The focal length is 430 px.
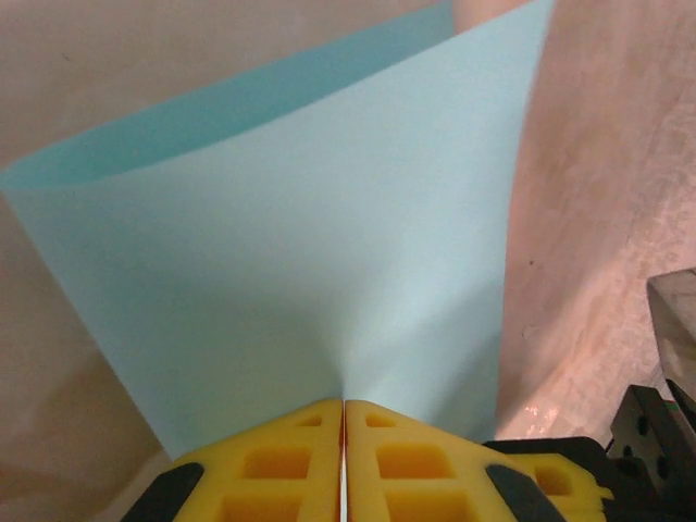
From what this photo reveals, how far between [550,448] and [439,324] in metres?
0.060

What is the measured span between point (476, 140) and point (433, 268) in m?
0.036

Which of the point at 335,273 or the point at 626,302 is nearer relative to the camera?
the point at 335,273

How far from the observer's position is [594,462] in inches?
5.19

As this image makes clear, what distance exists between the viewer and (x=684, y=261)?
39.1cm

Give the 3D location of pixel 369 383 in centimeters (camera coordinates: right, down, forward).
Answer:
(0.7, 3.0, 10.7)

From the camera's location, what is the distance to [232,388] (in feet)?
0.264

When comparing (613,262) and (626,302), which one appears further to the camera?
(626,302)

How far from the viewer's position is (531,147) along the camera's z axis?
138 millimetres

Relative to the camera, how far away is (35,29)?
50mm

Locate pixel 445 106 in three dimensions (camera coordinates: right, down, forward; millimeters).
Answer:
(25, -38, 101)

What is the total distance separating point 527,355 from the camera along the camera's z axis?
187 mm

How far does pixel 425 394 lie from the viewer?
13.0 centimetres

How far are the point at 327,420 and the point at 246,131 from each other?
0.175 ft

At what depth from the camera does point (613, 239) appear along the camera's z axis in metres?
0.226

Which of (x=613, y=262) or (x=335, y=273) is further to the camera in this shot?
(x=613, y=262)

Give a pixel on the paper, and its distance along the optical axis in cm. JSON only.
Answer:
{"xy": [326, 239], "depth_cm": 8.6}

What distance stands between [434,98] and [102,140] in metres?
0.071
